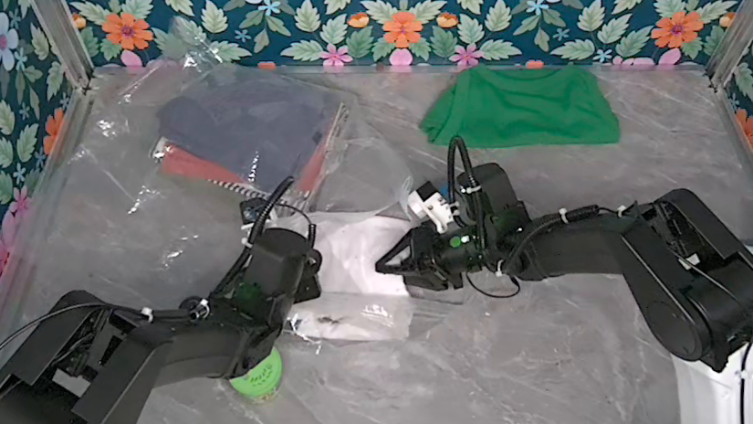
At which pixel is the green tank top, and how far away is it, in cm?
(483, 112), 113.1 cm
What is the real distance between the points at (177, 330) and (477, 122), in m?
0.69
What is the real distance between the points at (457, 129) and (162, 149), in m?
0.48
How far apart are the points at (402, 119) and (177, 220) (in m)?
0.41
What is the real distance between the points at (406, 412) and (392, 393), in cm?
2.9
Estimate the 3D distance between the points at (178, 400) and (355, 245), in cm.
31.0
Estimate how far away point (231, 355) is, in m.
0.65
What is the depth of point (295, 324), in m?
0.88
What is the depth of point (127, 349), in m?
0.49
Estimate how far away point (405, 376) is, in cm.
88.1
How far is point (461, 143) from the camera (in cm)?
86.2
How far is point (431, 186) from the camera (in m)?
0.96
